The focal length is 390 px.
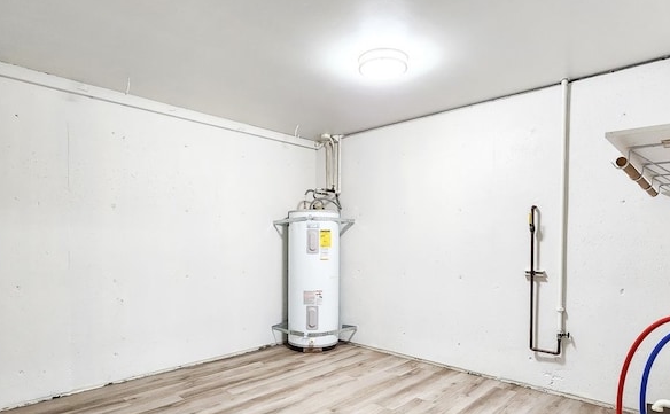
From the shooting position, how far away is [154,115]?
313cm

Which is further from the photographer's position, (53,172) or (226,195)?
(226,195)

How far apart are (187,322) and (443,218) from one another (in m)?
2.32

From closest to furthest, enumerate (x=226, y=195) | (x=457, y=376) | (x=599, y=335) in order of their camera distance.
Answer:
(x=599, y=335)
(x=457, y=376)
(x=226, y=195)

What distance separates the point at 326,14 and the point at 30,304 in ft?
8.33

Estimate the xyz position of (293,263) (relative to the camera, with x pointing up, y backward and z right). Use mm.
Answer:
(-542, -3753, -402)

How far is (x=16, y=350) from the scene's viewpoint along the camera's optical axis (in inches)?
96.7

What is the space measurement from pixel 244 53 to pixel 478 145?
1912mm

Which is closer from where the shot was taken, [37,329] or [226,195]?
[37,329]

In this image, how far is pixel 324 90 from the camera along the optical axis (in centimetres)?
286

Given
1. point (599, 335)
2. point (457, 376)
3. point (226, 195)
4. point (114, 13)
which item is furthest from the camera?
point (226, 195)

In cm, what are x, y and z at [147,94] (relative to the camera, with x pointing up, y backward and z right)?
(86, -299, -144)

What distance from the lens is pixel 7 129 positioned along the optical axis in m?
2.48

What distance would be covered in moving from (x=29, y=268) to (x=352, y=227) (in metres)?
2.63

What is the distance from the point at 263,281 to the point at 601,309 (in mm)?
2776

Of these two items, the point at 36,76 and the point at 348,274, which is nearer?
the point at 36,76

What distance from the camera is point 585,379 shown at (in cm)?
250

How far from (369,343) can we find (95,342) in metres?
2.30

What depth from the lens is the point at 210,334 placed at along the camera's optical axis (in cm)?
340

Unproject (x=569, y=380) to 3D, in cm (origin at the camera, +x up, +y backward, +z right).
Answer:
(-115, -257, 156)

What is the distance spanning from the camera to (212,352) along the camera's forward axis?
3421 mm

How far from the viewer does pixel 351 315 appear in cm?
397

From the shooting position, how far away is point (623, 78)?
2.42m
